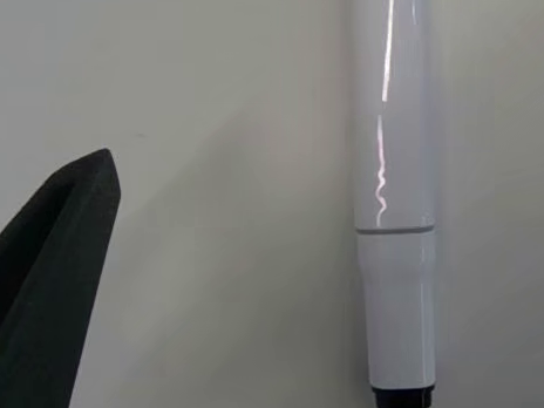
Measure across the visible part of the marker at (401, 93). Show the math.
True span ≈ 1.7 cm
Edge pixels: (352, 95), (433, 92)
Span in pixels = √((433 − 352)² + (95 − 92)²) = 81 px
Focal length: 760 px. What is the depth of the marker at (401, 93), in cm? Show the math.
Depth = focal length × true span ÷ span in pixels = 760 × 1.7 ÷ 81 = 16.0 cm
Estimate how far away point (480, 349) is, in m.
0.164
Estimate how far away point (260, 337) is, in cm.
16.9
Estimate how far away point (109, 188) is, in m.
0.119
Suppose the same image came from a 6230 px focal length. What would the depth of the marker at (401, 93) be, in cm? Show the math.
Depth = focal length × true span ÷ span in pixels = 6230 × 1.7 ÷ 81 = 130.8 cm
